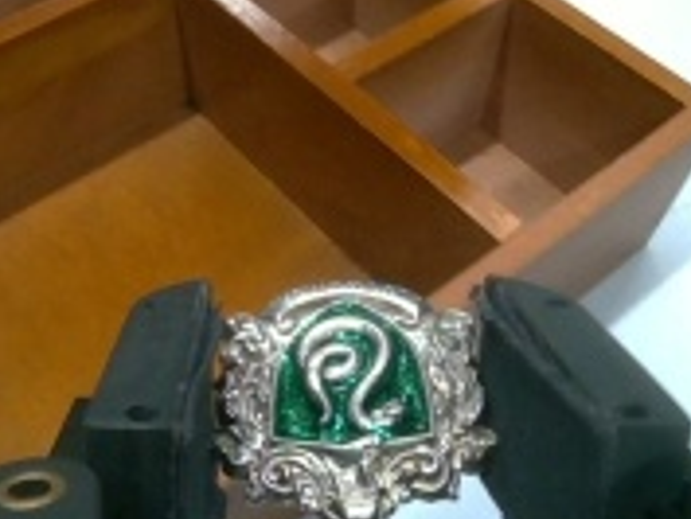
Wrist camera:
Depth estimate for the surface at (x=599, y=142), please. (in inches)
It's about 9.1 inches away.

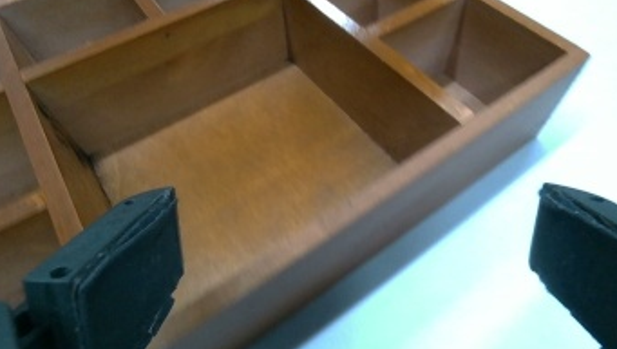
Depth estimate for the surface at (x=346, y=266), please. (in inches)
It's about 5.9 inches away.

